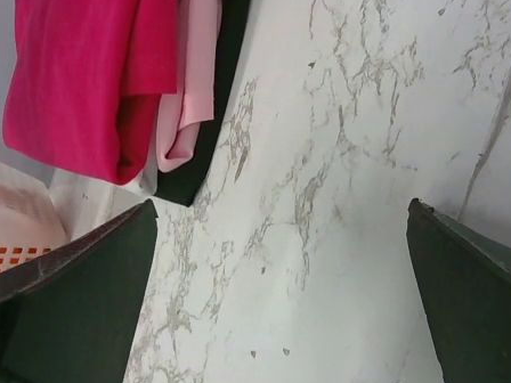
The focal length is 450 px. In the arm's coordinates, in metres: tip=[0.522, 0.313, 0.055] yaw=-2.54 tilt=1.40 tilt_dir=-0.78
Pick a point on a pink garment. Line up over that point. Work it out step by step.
Pink garment: pixel (181, 111)
Spot straight below the gripper: (359, 235)
Gap right in the picture ≈ -0.113 m
Gap up in the picture ≈ 0.097 m
Picture right, in the arm's axes = (cos(yaw), sin(yaw)) = (cos(-2.54), sin(-2.54)) = (-0.824, -0.566)
Picture up, in the arm's axes = (-sin(yaw), cos(yaw)) = (0.566, -0.824)
Move = gap right × picture right + gap up × picture up = -0.113 × (-0.824, -0.566) + 0.097 × (0.566, -0.824) = (0.148, -0.016) m
Goal = tip + move = (0.522, 0.313) + (0.148, -0.016) = (0.670, 0.297) m
Distance to move = √(0.148² + (-0.016)²) = 0.149 m
Lined up to begin with (within 0.02 m)? 0.149 ≥ 0.02, so no
